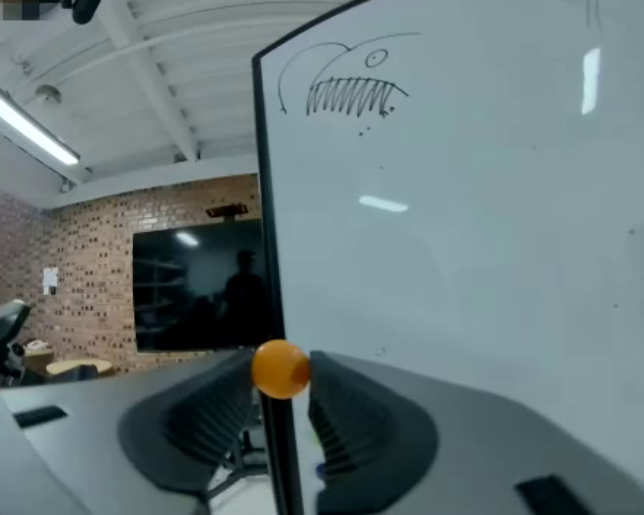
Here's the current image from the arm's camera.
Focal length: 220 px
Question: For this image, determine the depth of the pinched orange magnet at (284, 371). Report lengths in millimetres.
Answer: It's 103 millimetres away.

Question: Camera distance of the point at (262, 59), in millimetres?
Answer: It's about 315 millimetres away.

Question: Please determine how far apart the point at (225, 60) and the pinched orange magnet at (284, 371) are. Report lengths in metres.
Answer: I'd say 1.903 metres.

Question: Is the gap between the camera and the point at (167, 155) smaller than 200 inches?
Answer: yes

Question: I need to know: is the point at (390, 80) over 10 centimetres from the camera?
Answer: yes

